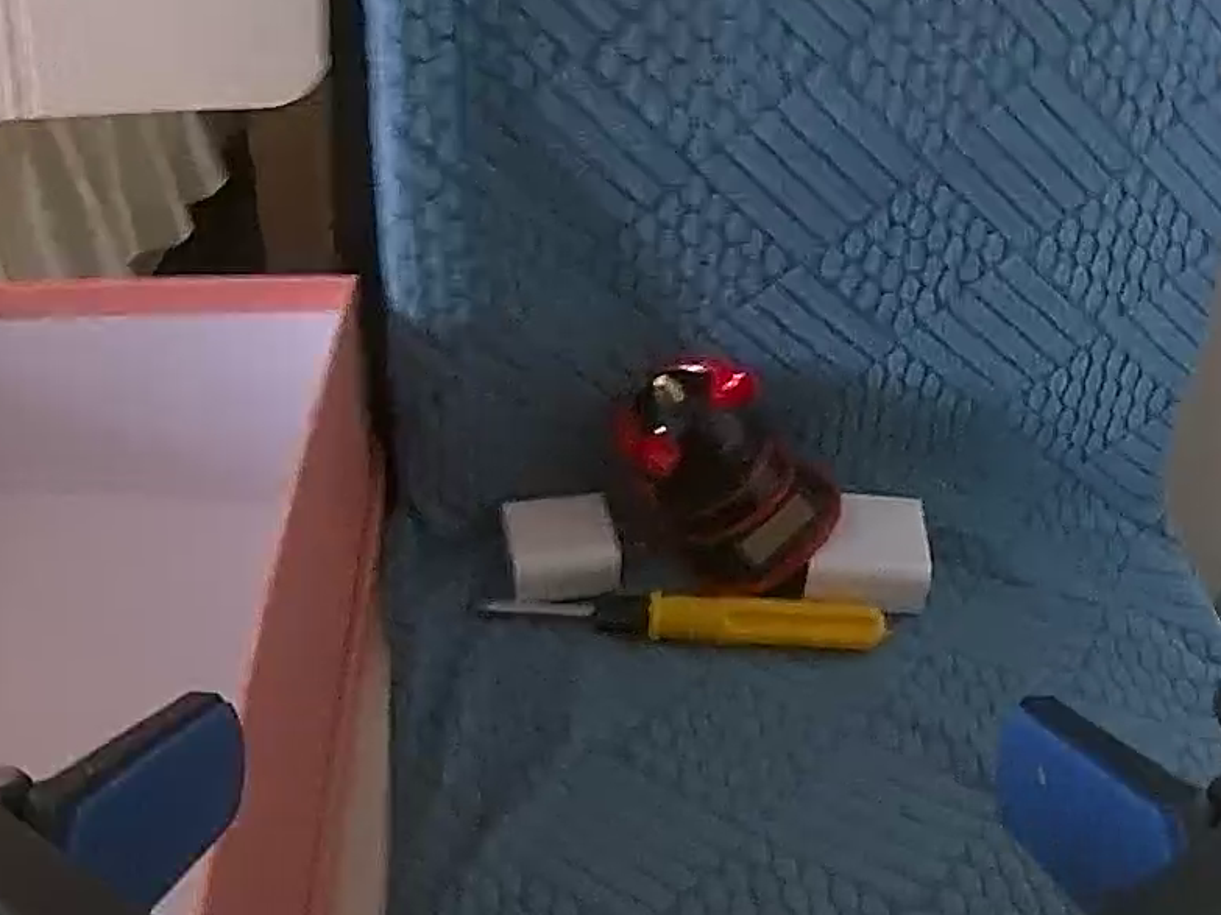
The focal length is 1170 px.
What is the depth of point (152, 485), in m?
0.492
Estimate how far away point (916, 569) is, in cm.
46.0
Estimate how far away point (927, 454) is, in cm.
51.1
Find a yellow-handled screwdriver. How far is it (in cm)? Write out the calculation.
Location: (682, 621)
Endpoints: (479, 609), (887, 628)
Apparent span = √((887 - 479)² + (628 - 609)²) = 408 px
Real span ≈ 16.4 cm
Distance from the camera = focal length · real span / apparent span = 1170 · 16.4 / 408 = 47.0 cm
